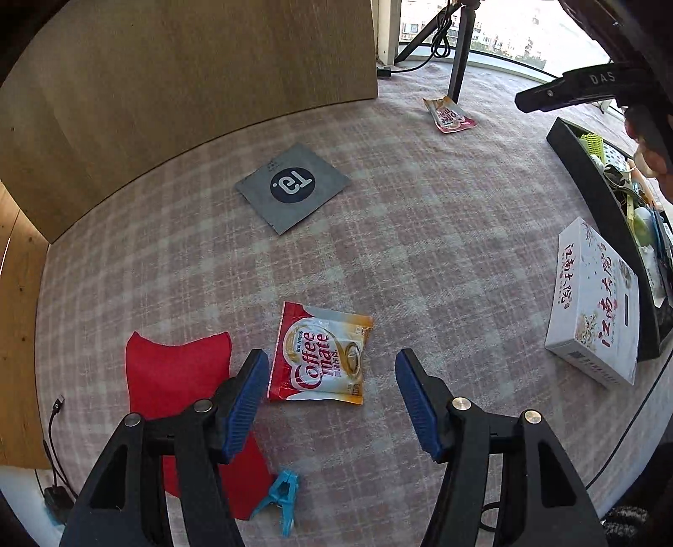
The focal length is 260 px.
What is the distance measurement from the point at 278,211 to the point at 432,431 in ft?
0.588

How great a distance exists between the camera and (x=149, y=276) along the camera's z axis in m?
0.185

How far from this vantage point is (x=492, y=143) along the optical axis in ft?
0.715

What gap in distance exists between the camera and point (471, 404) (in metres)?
0.072

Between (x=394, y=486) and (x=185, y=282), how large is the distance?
210 millimetres

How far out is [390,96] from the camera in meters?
0.250

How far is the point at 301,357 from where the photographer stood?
15.5 centimetres

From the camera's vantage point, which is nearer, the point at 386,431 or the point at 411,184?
the point at 386,431

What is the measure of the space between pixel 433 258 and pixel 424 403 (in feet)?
0.397

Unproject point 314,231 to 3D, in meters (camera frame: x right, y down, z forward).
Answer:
(-0.013, -0.040, 0.188)

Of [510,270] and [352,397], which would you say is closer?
[352,397]

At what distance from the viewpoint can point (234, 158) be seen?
0.733 ft

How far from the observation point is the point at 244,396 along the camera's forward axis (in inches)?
3.31

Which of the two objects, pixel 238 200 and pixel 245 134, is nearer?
pixel 238 200

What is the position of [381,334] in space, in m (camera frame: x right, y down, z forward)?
(0.031, 0.031, 0.160)

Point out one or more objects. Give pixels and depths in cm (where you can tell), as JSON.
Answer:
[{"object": "white flowered box", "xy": [597, 298]}, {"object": "Coffee-mate sachet", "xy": [321, 353], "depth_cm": 15.3}, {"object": "wooden panel", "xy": [189, 84], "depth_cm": 17.3}, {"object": "black container", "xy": [589, 176]}, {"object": "blue clip", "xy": [282, 500], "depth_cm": 11.4}, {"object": "red cloth", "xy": [176, 370]}]

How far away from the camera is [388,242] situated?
0.181 meters

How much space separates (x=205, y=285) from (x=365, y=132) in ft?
0.670
